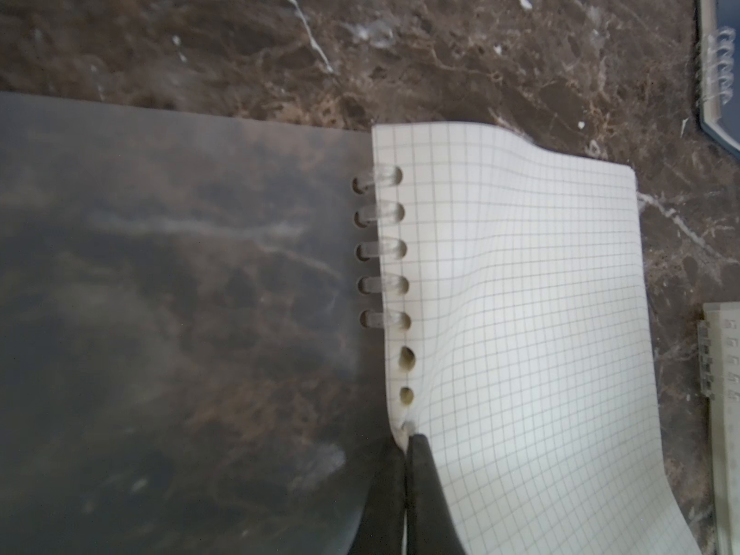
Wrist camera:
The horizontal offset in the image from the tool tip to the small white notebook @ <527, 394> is 48 millimetres to the right.
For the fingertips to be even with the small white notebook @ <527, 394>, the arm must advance 25 millimetres.
